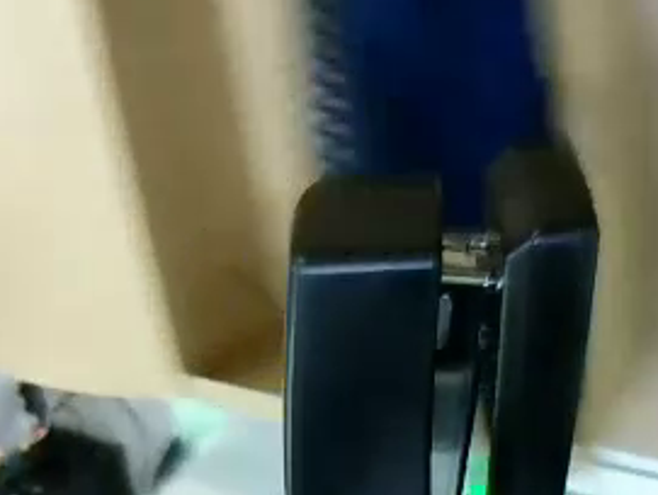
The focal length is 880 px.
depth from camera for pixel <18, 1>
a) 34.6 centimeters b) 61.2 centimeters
a) 34.6 centimeters

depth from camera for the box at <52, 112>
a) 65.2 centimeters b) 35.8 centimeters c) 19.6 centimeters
b) 35.8 centimeters

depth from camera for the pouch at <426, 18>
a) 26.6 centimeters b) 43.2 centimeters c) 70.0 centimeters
a) 26.6 centimeters

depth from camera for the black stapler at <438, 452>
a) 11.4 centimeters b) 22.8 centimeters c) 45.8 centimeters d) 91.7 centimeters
a) 11.4 centimeters

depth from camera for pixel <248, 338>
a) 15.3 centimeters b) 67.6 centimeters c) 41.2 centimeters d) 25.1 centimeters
c) 41.2 centimeters

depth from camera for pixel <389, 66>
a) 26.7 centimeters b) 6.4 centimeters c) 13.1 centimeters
a) 26.7 centimeters

